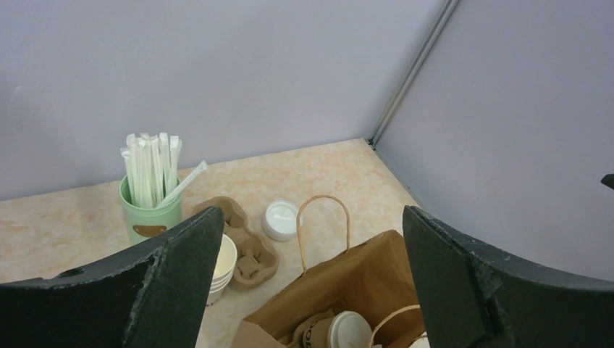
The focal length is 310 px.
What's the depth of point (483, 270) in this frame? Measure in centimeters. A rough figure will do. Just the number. 8
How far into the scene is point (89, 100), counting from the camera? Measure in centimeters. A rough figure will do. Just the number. 59
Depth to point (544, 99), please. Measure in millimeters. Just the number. 716
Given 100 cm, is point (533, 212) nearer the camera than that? Yes
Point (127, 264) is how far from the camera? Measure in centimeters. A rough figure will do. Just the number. 8
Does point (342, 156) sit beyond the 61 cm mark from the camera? Yes
